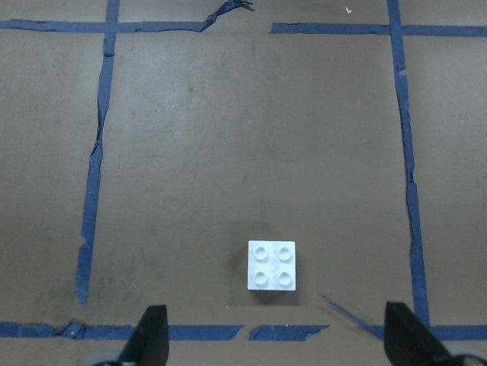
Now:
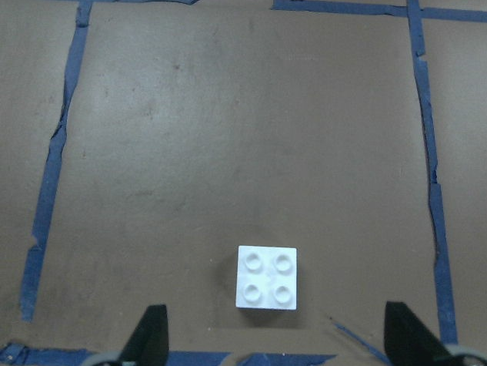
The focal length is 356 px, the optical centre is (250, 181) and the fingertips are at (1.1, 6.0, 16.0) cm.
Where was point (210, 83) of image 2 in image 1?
[220, 102]
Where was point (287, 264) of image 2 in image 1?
[287, 255]
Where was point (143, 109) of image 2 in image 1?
[165, 127]
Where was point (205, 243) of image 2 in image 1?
[221, 239]
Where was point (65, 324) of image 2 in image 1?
[112, 306]
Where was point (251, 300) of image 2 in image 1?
[260, 283]
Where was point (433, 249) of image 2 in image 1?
[409, 238]
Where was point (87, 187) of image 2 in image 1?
[123, 195]
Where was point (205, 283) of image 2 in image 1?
[223, 271]
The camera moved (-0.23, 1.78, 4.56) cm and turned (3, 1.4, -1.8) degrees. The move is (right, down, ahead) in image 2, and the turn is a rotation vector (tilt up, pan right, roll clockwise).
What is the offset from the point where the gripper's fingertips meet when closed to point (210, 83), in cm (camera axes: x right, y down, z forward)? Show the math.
In image 1: (220, 102)
Lens distortion: small
Corrected for the turn = (220, 102) rotated by (-3, -1.4, 1.8) degrees = (214, 120)
Parallax in y = 120 - 83 = 37 px
Pixels from centre = 120 - 181 = -61 px
Depth = (focal length × move down - pixels from centre × move ahead) / parallax = (356 × 1.78 - (-61) × 4.56) / 37 = (633.68 - (-278.16)) / 37 = 911.84 / 37 = 24.6 cm
Right of the camera = (x - centre x) × depth / focal length = (210 - 250) × 24.6 / 356 = -2.8 cm
Down from the camera = (y - centre y) × depth / focal length = (83 - 181) × 24.6 / 356 = -6.8 cm
From the fingertips = (right, down, depth) - fingertips = (-2.8, -6.8, 24.6) - (1.1, 6.0, 16.0) = (-3.9, -12.8, 8.6) cm
Would the fingertips close on that exact spot? no
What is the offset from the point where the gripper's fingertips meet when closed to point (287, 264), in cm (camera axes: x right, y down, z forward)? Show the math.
In image 1: (287, 255)
Lens distortion: small
Corrected for the turn = (287, 255) rotated by (-3, -1.4, 1.8) degrees = (276, 275)
Parallax in x = 276 - 287 = -11 px
Pixels from centre = 276 - 250 = 26 px
Depth = (focal length × move right - pixels from centre × move ahead) / parallax = (356 × (-0.23) - 26 × 4.56) / (-11) = (-81.88 - 118.56) / (-11) = -200.44 / (-11) = 18.2 cm
Right of the camera = (x - centre x) × depth / focal length = (287 - 250) × 18.2 / 356 = 1.9 cm
Down from the camera = (y - centre y) × depth / focal length = (264 - 181) × 18.2 / 356 = 4.2 cm
From the fingertips = (right, down, depth) - fingertips = (1.9, 4.2, 18.2) - (1.1, 6.0, 16.0) = (0.8, -1.8, 2.2) cm
Would the fingertips close on that exact spot? no
